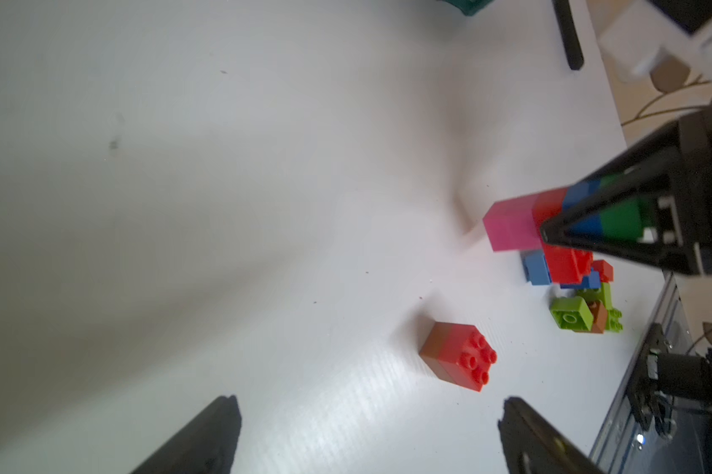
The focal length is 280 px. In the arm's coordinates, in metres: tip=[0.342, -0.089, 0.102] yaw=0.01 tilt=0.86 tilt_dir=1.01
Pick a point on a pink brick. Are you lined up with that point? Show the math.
Pink brick: at (510, 227)
Going straight down, the gripper lands at: (291, 371)
Error right in the picture: about 0.165 m
Error up in the picture: about 0.099 m
Picture right, in the arm's axes = (cos(yaw), sin(yaw)) = (cos(0.01), sin(0.01)) = (1.000, 0.010)
Picture up, in the arm's axes = (-sin(yaw), cos(yaw)) = (-0.010, 1.000)
Move = error right * picture right + error up * picture up = 0.165 * (1.000, 0.010) + 0.099 * (-0.010, 1.000) = (0.164, 0.101) m
New position = tip + move = (0.342, -0.089) + (0.164, 0.101) = (0.506, 0.012) m
Distance to move = sqrt(0.164^2 + 0.101^2) = 0.193 m
Lined up (within 0.02 m)? 0.193 >= 0.02, so no
